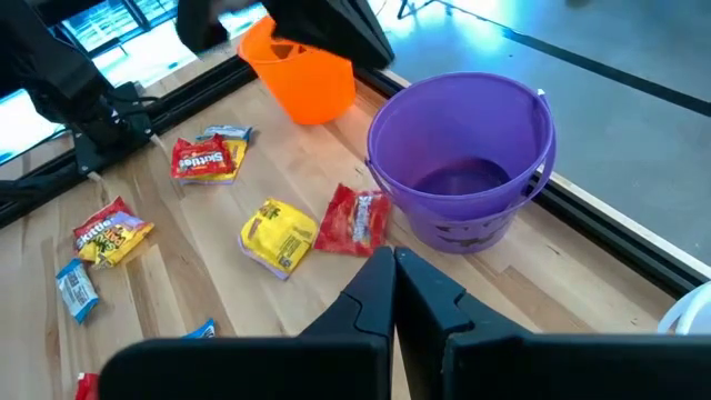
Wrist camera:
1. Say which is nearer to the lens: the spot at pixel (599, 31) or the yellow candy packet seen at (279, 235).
The nearer one is the yellow candy packet seen at (279, 235).
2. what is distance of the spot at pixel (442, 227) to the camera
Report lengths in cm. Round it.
I'd say 29cm.
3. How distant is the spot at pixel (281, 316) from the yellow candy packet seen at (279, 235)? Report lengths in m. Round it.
My estimate is 0.09m.
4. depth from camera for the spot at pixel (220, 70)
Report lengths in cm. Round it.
64cm or so.
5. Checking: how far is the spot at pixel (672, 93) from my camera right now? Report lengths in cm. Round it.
The camera is 147cm from the spot at pixel (672, 93).
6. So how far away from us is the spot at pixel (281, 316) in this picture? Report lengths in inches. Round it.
Approximately 14in.
